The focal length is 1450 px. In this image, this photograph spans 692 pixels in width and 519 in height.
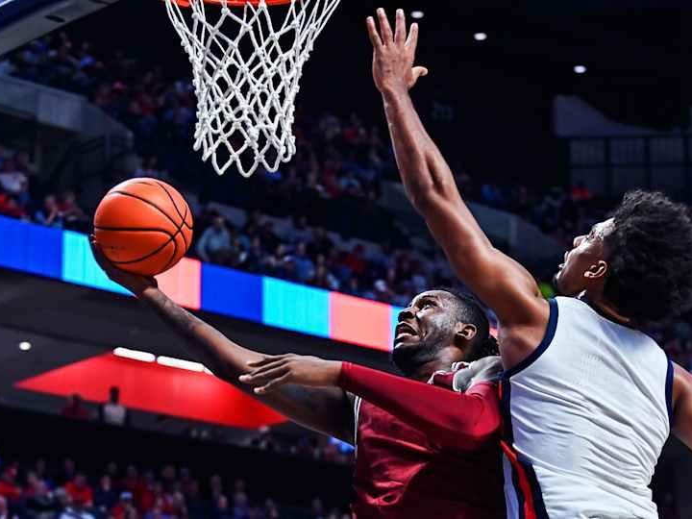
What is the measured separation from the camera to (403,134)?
10.0 feet

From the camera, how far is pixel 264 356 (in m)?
3.27

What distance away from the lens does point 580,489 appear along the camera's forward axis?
9.62 feet

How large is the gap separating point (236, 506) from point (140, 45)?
8182 millimetres

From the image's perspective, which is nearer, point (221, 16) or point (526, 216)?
point (221, 16)

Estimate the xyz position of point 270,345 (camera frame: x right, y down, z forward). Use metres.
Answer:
(-0.82, 0.94, 15.77)

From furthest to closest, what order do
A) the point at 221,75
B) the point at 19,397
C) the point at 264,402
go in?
the point at 19,397 → the point at 221,75 → the point at 264,402

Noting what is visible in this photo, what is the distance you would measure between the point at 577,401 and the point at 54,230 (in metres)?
10.9

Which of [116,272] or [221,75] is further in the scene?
[221,75]

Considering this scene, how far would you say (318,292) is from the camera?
15185 mm

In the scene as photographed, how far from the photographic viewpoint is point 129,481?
13.9m

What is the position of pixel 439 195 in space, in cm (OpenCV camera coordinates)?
(19, -13, 302)

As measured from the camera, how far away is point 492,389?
124 inches

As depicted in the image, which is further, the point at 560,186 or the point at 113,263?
the point at 560,186

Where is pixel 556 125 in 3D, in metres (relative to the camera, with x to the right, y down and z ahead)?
(3.74, -2.38, 25.79)

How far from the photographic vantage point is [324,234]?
17514 mm

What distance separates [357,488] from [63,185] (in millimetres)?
13076

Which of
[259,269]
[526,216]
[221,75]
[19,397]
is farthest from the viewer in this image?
[526,216]

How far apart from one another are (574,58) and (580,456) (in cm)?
2156

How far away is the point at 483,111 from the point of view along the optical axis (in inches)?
981

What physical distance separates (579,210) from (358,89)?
412 cm

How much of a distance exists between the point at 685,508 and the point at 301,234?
6335 millimetres

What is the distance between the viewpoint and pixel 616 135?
25693mm
